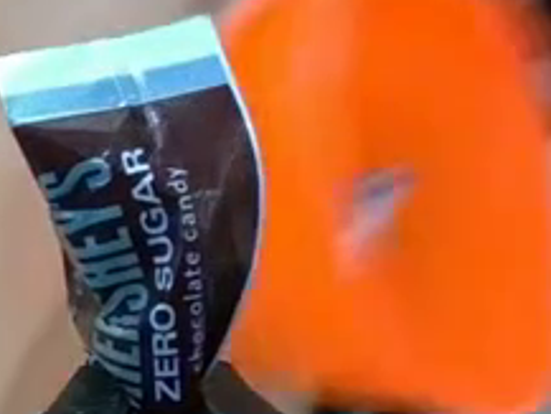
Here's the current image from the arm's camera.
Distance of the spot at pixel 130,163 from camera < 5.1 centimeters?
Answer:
no
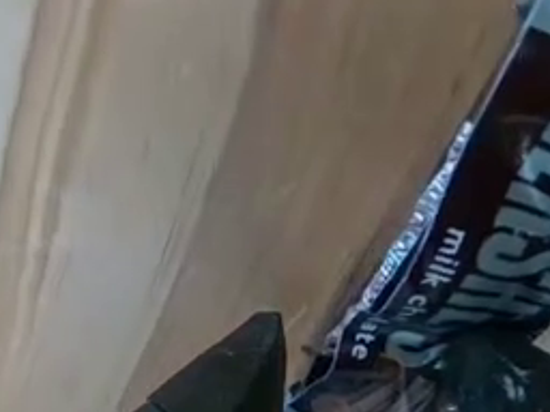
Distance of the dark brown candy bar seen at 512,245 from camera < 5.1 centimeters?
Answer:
no
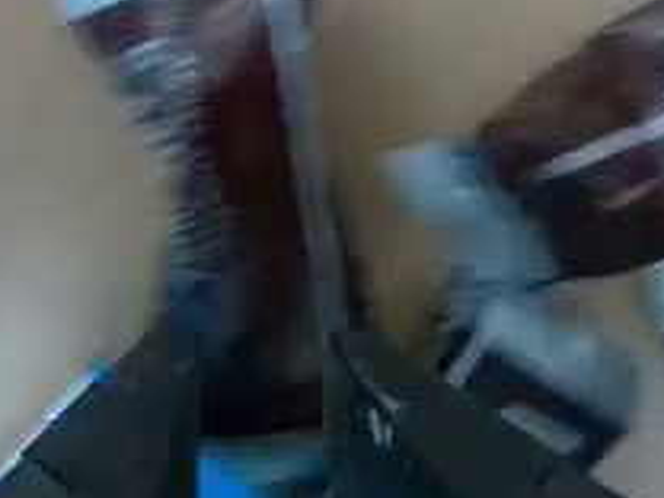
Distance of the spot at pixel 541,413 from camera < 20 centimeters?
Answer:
yes
